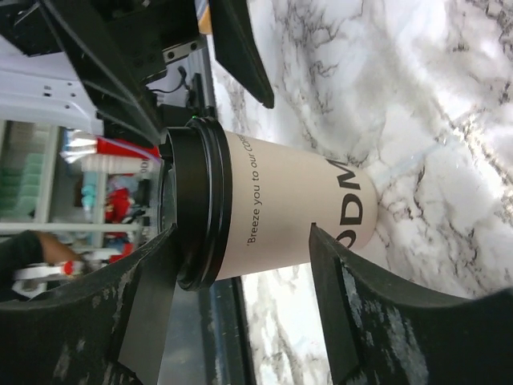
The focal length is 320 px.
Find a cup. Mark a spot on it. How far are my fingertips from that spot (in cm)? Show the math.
Where the fingertips would meet: at (245, 236), depth ≈ 14.9 cm
Cup: at (246, 196), depth ≈ 14.1 cm
Ahead = object depth − fingertip depth = 14.1 − 14.9 = -0.8 cm
Right of the fingertips ≈ 0.1 cm
Down from the fingertips ≈ -1.8 cm
Distance = √(ahead² + right² + down²) = √((-0.8)² + 0.1² + (-1.8)²) = 2.0 cm
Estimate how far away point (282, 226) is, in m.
0.152
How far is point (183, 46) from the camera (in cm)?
24.0
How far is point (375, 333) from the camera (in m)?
0.070
